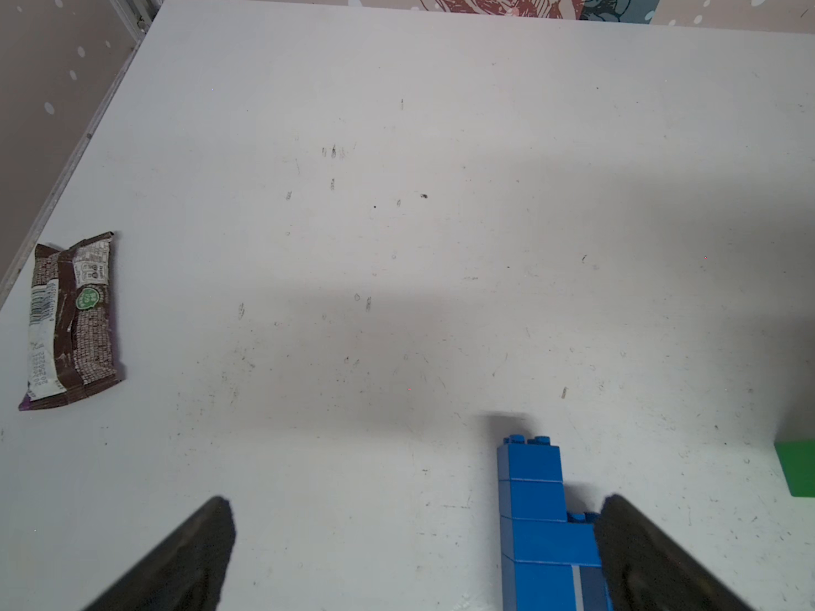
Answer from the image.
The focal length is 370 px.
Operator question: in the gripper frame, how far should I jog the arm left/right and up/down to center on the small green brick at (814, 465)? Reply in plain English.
The sideways and vertical offset from the gripper's axis to the small green brick at (814, 465) is 250 millimetres to the right and 102 millimetres down.
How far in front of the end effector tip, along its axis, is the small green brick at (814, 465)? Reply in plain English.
Measured along the approach axis, the fingertips are short of the small green brick at (814, 465) by 101 millimetres.
